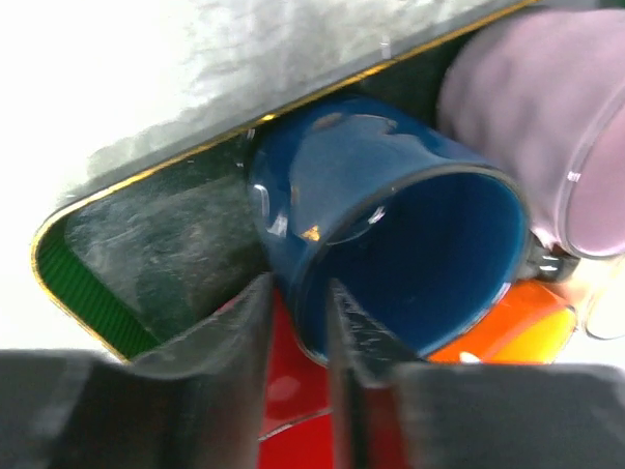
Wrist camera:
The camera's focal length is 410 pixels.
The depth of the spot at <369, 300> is 18.2 centimeters.
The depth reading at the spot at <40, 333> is 20.1 centimeters.
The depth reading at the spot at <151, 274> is 20.1 centimeters.
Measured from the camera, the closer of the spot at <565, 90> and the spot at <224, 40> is the spot at <565, 90>.
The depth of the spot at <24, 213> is 16.6 centimeters.
